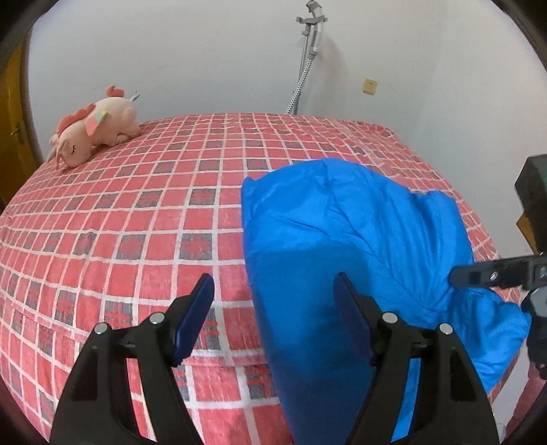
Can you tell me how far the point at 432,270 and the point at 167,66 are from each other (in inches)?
48.61

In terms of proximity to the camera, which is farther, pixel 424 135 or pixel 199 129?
pixel 424 135

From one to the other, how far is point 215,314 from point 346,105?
1.265 m

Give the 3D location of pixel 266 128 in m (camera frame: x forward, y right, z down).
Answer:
(0.564, -0.025, -0.281)

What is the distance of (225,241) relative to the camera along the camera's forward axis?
258mm

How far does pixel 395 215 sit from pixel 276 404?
191mm

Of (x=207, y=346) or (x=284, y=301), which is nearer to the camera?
(x=284, y=301)

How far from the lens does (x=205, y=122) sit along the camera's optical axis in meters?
0.577

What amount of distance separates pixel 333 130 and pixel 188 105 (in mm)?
781

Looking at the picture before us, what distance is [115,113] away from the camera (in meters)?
0.398

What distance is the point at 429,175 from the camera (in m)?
0.511

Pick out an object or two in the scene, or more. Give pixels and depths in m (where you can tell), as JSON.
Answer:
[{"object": "red checked bedspread", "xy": [137, 212], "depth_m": 0.274}, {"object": "blue puffer jacket", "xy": [345, 240], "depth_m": 0.157}, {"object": "pink plush toy", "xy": [92, 134]}]

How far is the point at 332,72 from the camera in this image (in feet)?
2.928

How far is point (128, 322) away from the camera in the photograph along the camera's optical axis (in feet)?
0.528

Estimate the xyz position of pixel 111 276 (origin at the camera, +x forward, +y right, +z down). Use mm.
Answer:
(192, -199, 62)

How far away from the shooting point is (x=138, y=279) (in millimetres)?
199

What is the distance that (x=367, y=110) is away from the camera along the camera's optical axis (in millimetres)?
1072

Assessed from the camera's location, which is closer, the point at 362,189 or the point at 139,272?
the point at 362,189
